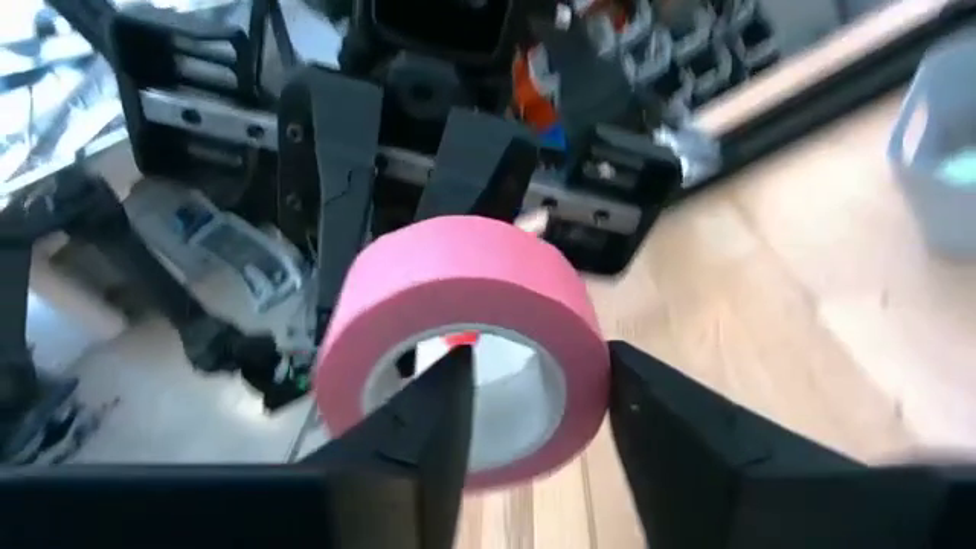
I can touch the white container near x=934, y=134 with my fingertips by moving 30 centimetres right, 3 centimetres up and 26 centimetres forward.
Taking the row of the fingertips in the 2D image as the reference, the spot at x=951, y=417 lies below it.
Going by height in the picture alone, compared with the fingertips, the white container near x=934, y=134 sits higher.
